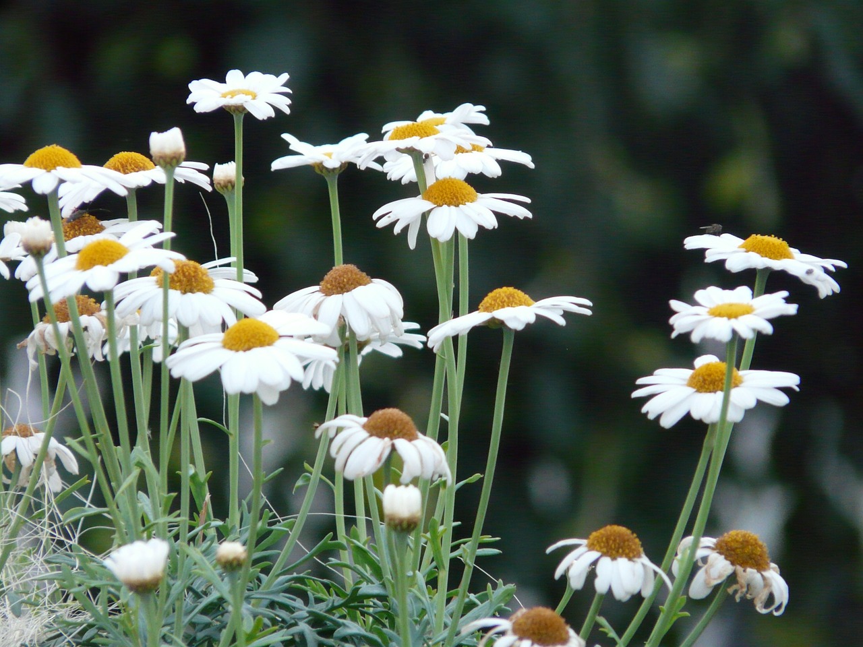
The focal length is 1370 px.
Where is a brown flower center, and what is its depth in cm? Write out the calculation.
Position in the image: (615, 542)
Edge pixels: (588, 538), (644, 551)
Size in pixels = √((644 - 588)² + (551 - 538)²) = 57 px
True size ≈ 2.0 cm
Depth = focal length × true size / size in pixels = 1370 × 2.0 / 57 = 48.1 cm
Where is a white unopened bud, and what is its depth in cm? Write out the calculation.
Position in the image: (402, 507)
Edge pixels: (400, 486), (404, 532)
Size in pixels = √((404 - 400)² + (532 - 486)²) = 46 px
True size ≈ 1.4 cm
Depth = focal length × true size / size in pixels = 1370 × 1.4 / 46 = 41.7 cm
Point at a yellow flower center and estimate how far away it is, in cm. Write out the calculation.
Position in the image: (187, 278)
Edge pixels: (150, 273), (214, 283)
Size in pixels = √((214 - 150)² + (283 - 273)²) = 65 px
True size ≈ 2.3 cm
Depth = focal length × true size / size in pixels = 1370 × 2.3 / 65 = 48.5 cm
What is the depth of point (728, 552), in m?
0.49
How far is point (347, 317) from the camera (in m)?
0.49
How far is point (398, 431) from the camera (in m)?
0.46
